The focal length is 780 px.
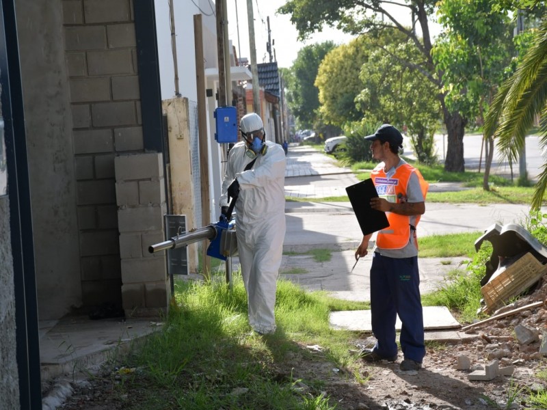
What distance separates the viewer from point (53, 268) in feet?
23.0

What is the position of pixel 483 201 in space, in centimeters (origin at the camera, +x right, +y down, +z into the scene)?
(472, -7, 1755)

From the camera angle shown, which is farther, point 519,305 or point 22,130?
point 519,305

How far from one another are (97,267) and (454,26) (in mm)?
13657

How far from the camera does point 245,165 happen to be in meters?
6.87

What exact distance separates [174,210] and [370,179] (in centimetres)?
463

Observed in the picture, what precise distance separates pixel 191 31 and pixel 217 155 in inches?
105

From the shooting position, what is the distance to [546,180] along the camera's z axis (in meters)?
7.97

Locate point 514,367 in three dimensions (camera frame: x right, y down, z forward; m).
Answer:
(1.75, 1.18, 5.67)

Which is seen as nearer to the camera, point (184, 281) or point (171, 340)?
point (171, 340)

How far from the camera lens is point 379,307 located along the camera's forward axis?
610cm

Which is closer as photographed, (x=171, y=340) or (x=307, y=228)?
(x=171, y=340)

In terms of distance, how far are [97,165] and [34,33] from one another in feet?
4.14

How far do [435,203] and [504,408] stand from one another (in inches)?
537

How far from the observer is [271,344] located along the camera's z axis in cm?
627

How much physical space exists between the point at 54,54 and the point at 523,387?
471 cm

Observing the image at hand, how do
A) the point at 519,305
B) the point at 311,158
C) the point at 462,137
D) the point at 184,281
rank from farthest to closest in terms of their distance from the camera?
1. the point at 311,158
2. the point at 462,137
3. the point at 184,281
4. the point at 519,305

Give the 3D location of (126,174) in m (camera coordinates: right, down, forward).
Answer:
(-1.27, -0.26, 6.78)

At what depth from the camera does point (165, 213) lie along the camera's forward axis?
7039 millimetres

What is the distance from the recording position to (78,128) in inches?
277

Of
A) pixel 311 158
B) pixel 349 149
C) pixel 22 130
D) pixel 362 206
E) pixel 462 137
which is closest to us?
pixel 22 130

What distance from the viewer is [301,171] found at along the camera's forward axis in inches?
1277

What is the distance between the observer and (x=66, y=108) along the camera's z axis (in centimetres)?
696
